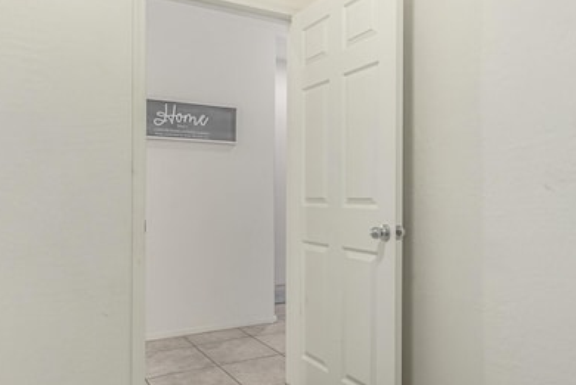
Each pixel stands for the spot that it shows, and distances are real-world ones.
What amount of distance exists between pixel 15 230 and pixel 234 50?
7.88ft

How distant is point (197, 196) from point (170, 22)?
4.28 ft

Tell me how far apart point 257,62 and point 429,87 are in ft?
7.52

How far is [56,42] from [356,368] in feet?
6.03

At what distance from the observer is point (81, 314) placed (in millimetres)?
2005

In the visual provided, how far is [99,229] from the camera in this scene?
204cm

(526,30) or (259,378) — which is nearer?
(526,30)

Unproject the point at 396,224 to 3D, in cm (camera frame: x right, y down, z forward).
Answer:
(41, 12, 184)

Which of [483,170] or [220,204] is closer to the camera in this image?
[483,170]

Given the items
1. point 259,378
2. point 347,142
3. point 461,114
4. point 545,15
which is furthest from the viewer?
point 259,378

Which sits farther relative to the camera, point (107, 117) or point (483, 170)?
point (107, 117)

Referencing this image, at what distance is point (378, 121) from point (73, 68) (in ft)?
4.20

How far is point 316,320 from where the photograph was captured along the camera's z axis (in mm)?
2310

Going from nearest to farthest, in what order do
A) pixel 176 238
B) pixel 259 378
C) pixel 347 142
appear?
pixel 347 142 → pixel 259 378 → pixel 176 238

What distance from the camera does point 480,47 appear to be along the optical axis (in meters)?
1.68

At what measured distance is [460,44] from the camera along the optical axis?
176 centimetres

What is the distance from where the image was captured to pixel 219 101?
3.75 m

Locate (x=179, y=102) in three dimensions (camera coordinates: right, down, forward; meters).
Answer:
(-0.81, -0.67, 3.56)

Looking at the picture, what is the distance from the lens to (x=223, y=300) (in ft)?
12.3

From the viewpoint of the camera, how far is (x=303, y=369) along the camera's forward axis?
2.43 metres

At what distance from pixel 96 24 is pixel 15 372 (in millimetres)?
1469

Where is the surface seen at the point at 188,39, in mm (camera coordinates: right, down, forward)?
(-754, -1158, 3616)

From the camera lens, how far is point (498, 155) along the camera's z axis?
5.32 ft
